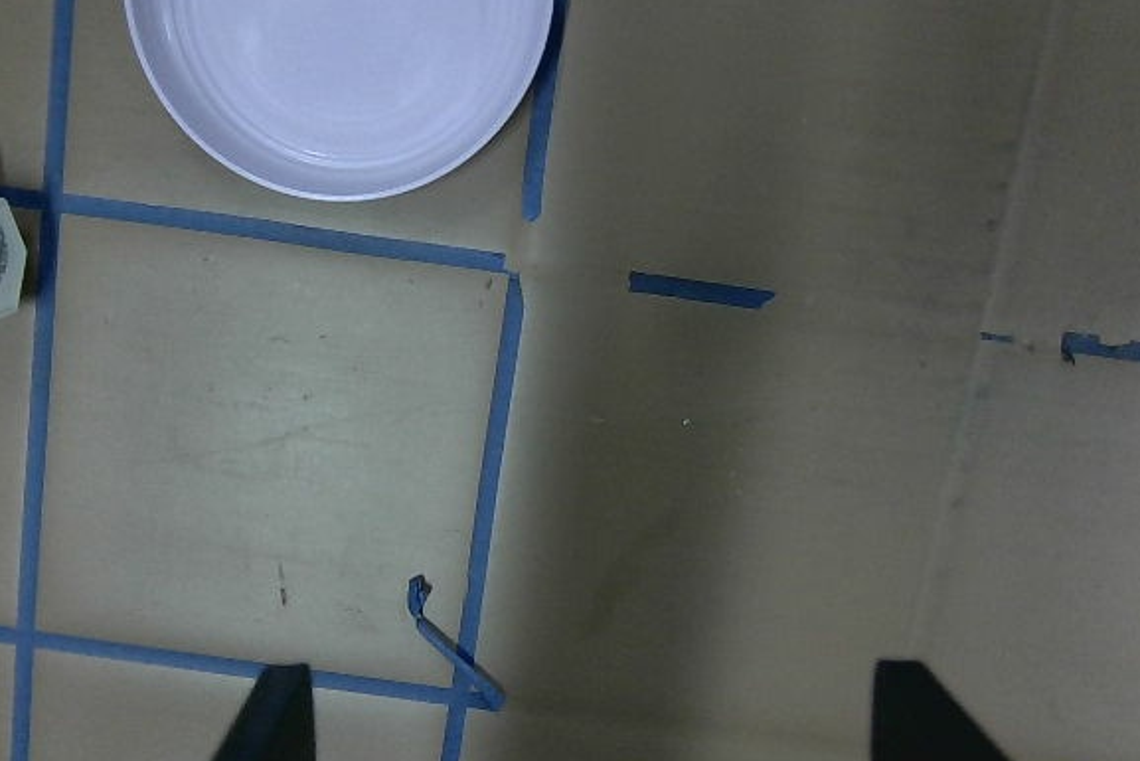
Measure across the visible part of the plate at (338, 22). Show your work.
Physical span ≈ 19.4 cm
Edges: (131, 32), (546, 32)
Span in the image = 546 − 131 = 415 px
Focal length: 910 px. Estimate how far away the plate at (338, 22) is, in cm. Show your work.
Distance = focal length × physical span / span in the image = 910 × 19.4 / 415 = 42.5 cm
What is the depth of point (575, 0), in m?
0.445
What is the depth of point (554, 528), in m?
0.488
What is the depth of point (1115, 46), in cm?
44.5
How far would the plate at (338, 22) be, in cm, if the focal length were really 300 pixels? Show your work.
Distance = focal length × physical span / span in the image = 300 × 19.4 / 415 = 14.0 cm
